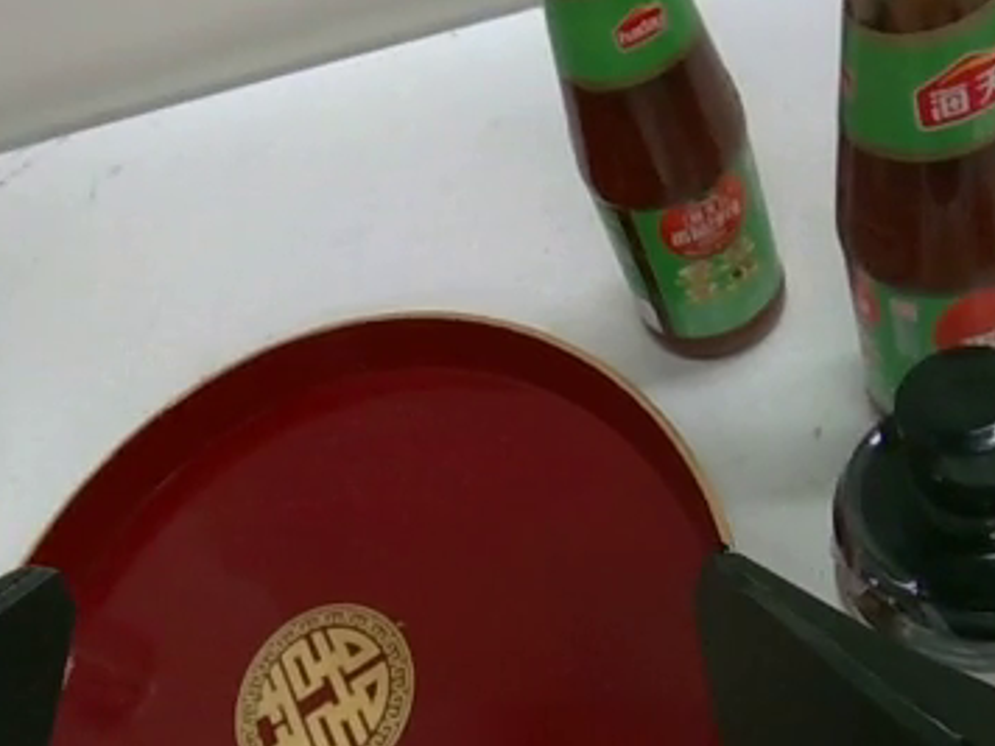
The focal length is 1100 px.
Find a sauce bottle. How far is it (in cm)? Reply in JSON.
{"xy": [655, 113], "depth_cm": 31.2}
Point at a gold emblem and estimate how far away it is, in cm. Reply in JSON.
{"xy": [328, 691], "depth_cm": 38.5}
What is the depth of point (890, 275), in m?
0.283
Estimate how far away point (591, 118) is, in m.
0.320
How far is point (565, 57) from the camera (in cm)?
30.9
